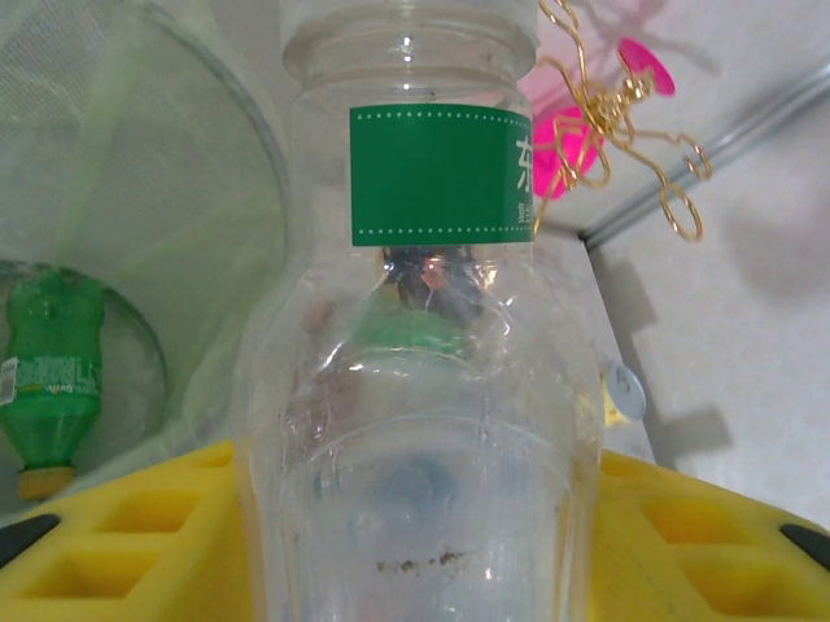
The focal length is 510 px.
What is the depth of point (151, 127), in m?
0.255
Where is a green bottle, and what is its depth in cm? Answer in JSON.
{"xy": [49, 369], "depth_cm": 35.0}
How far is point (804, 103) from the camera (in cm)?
63.5
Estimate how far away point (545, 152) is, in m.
0.573
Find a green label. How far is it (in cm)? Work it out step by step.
Pixel: (442, 171)
Endpoints: (440, 103), (443, 243)
Size in pixels = √((443 − 440)² + (243 − 103)²) = 140 px
Real size ≈ 2.2 cm
Depth = focal length × real size / size in pixels = 510 × 2.2 / 140 = 8.0 cm
